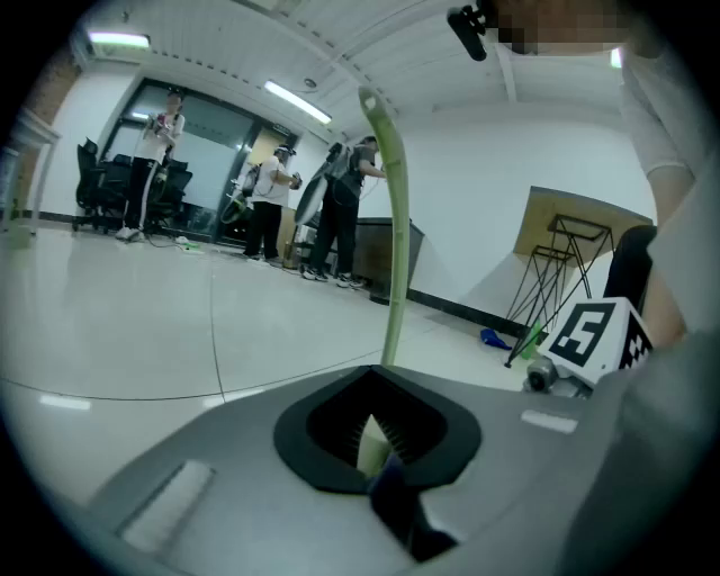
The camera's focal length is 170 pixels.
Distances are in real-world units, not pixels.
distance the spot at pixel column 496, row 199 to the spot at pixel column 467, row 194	0.30 meters
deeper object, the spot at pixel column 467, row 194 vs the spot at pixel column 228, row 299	The spot at pixel column 467, row 194
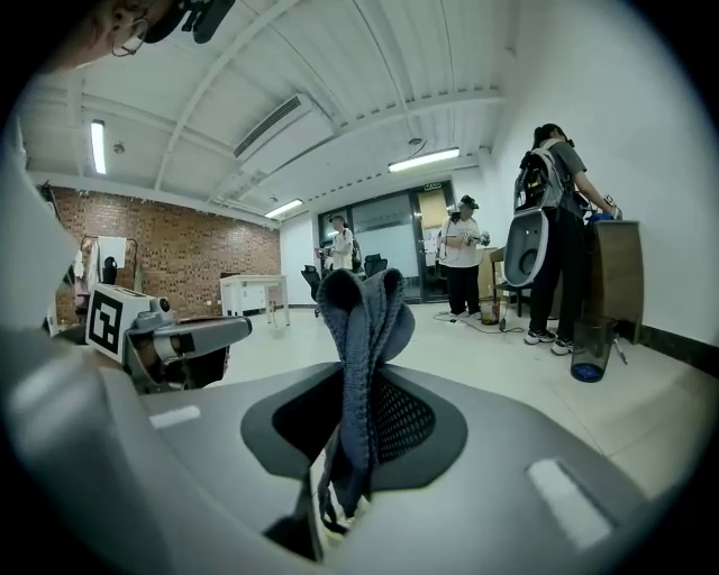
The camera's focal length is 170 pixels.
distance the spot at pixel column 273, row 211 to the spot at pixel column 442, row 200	3.91 meters
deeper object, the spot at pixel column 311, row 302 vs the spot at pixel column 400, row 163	The spot at pixel column 311, row 302
